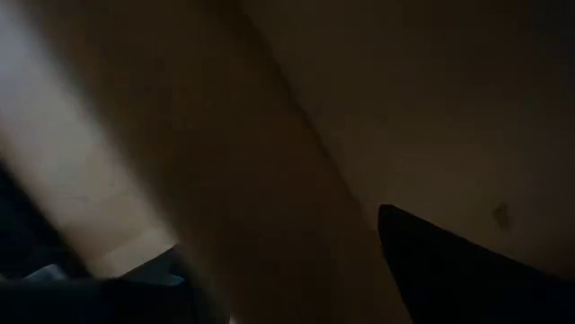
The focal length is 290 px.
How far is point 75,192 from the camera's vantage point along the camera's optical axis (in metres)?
0.271

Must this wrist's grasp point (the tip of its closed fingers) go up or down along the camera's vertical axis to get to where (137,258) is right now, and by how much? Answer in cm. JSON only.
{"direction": "down", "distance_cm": 7.2}

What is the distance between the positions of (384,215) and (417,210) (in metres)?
0.125

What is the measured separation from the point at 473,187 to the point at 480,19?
0.349 feet

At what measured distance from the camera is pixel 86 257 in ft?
0.963

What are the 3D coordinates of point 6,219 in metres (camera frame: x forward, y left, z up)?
(0.281, 0.277, -0.053)

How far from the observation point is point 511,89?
0.583ft

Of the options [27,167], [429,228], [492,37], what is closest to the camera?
[429,228]

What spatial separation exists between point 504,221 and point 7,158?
0.426 metres

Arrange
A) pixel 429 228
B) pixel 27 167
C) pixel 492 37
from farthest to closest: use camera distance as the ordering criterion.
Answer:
pixel 27 167 → pixel 492 37 → pixel 429 228

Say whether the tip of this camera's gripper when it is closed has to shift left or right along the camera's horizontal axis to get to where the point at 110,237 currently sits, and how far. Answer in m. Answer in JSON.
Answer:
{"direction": "left", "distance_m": 0.183}

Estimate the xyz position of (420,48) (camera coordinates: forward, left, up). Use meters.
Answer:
(0.180, -0.081, 0.073)

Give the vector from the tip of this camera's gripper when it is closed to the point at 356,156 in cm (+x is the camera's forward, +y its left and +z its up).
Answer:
(9.9, -3.7, 2.5)

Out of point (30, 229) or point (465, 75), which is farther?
point (30, 229)

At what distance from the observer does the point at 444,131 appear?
193 mm

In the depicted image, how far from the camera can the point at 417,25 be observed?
0.177 metres

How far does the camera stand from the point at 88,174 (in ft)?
0.858

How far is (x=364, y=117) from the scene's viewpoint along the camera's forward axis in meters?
0.199

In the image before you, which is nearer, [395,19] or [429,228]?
[429,228]

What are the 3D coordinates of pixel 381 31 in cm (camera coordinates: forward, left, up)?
(18.1, -5.7, 8.3)

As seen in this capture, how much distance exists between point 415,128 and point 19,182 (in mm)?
361

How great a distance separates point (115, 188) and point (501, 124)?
30.7cm

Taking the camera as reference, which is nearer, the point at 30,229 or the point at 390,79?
the point at 390,79

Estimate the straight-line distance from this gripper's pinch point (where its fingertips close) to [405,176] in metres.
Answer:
0.122

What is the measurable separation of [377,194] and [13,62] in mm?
316

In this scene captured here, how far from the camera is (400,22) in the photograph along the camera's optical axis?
178 millimetres

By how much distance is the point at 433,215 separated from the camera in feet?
0.682
